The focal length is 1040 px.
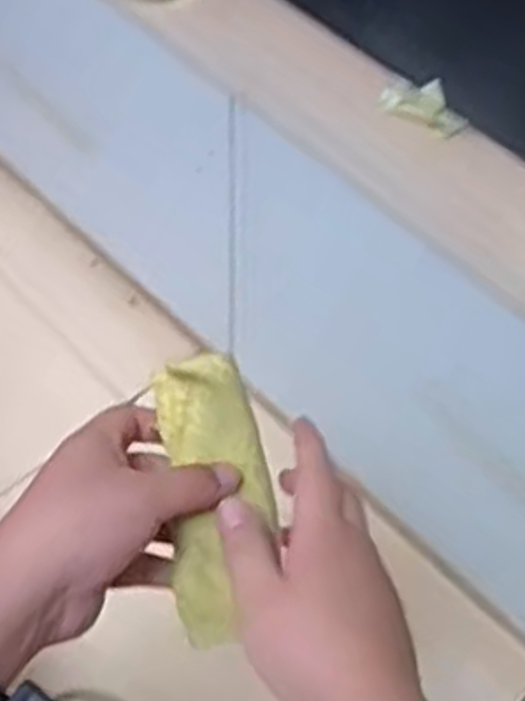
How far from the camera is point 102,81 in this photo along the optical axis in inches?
45.21

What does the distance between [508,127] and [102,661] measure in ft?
2.219

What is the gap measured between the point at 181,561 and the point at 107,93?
0.754 metres

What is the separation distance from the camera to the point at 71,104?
120.5 cm

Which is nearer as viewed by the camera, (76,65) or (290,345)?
(290,345)

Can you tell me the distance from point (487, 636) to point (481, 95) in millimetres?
547

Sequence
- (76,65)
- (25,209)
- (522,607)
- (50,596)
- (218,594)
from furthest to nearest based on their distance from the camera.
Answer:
(25,209), (76,65), (522,607), (218,594), (50,596)

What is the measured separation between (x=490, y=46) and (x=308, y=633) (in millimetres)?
526

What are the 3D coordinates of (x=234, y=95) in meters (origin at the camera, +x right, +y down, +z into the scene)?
(-0.022, -0.203, 0.830)

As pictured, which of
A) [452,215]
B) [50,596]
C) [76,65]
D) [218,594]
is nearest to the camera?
[50,596]

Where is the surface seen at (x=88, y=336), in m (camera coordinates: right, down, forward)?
(-0.213, -0.017, 1.286)

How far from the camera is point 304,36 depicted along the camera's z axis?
2.698 ft

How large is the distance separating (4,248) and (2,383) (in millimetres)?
175

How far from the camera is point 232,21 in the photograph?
2.745 ft

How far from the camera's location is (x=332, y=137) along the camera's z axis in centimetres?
79.0

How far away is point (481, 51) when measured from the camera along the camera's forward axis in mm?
796

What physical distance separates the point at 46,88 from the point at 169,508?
0.847m

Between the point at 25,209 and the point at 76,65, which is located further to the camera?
the point at 25,209

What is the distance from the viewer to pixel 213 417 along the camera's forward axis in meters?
0.535

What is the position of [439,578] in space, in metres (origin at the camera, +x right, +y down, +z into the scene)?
(0.184, 0.237, 1.080)

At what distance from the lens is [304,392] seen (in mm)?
1082

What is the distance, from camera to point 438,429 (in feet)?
3.286
